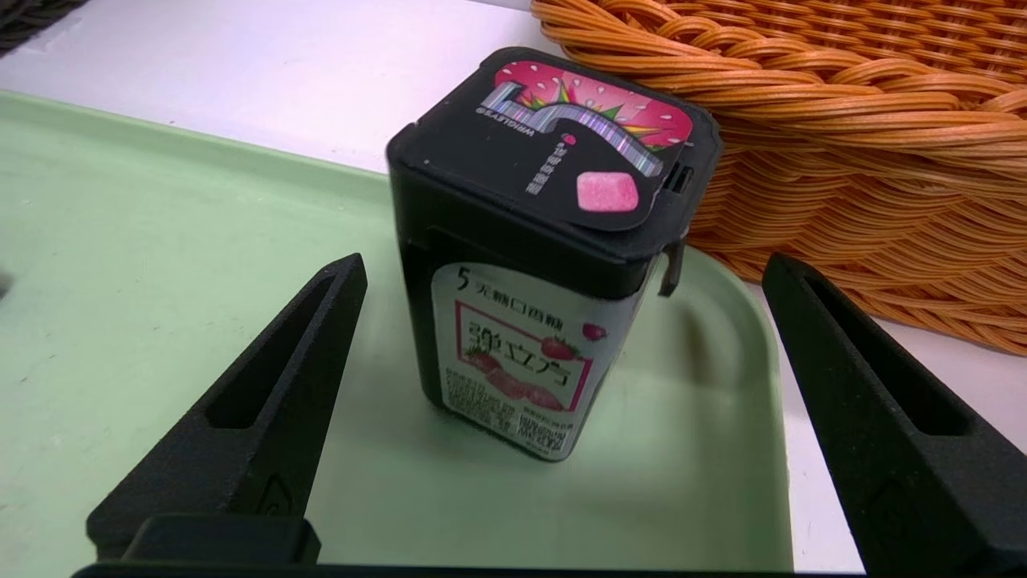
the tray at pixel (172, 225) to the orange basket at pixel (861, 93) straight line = 18.8 centimeters
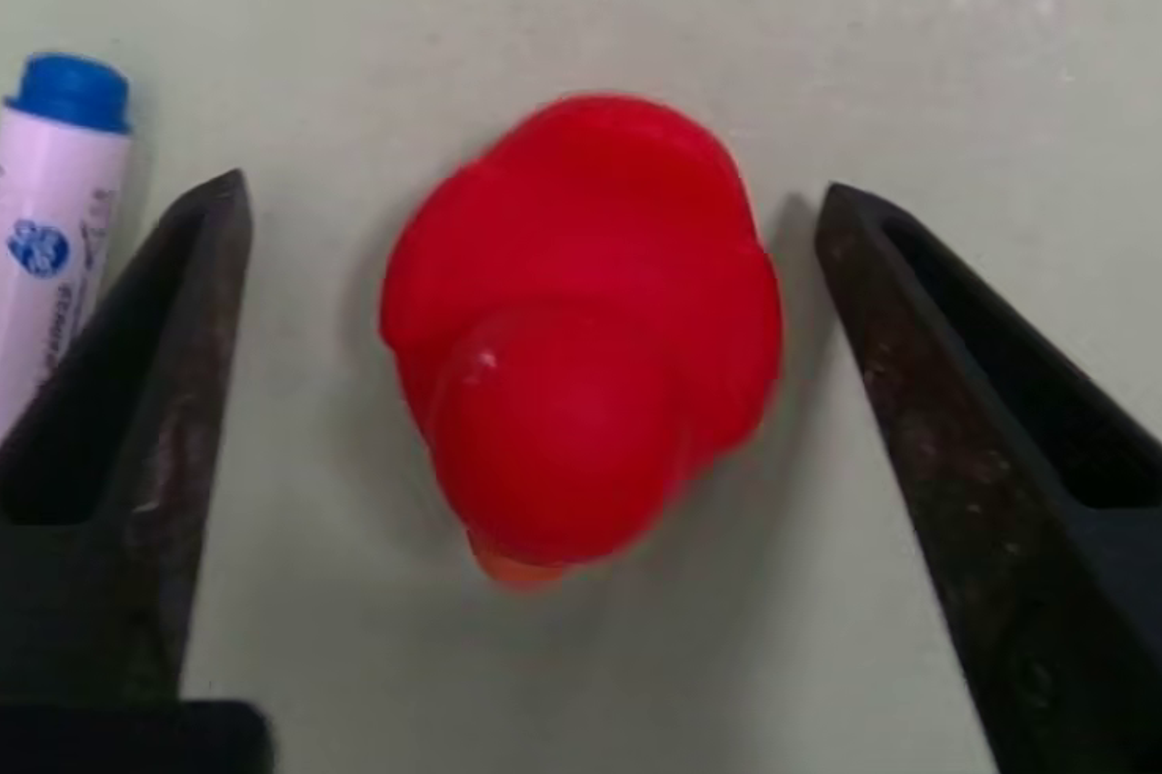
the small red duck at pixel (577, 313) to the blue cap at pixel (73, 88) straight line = 6.7 centimeters
